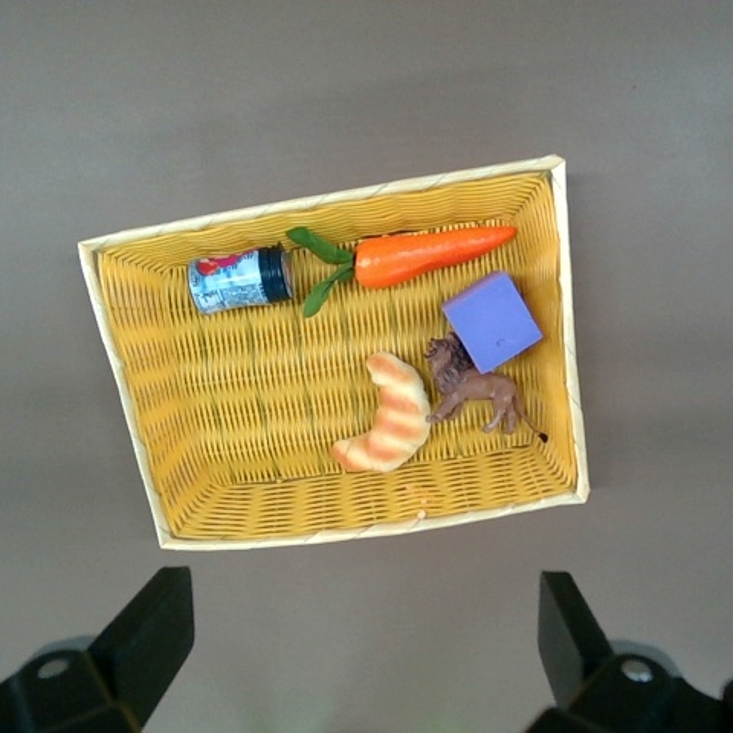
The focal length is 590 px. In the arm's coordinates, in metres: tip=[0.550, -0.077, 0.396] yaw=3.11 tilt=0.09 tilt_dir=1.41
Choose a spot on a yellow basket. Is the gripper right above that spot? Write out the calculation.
Yellow basket: pixel (125, 397)
Spot straight below the gripper: (400, 346)
Error right in the image ~ -0.234 m
Error up in the image ~ -0.032 m
Image right, in the arm's axes = (cos(yaw), sin(yaw)) = (cos(3.11), sin(3.11)) = (-1.000, 0.032)
Image up, in the arm's axes = (-sin(yaw), cos(yaw)) = (-0.032, -1.000)
Move = error right * image right + error up * image up = -0.234 * (-1.000, 0.032) + (-0.032) * (-0.032, -1.000) = (0.235, 0.025) m
Target = tip + move = (0.550, -0.077) + (0.235, 0.025) = (0.785, -0.052) m
Length of the move = sqrt(0.235**2 + 0.025**2) = 0.236 m
Lined up (within 0.02 m)? 0.236 >= 0.02, so no
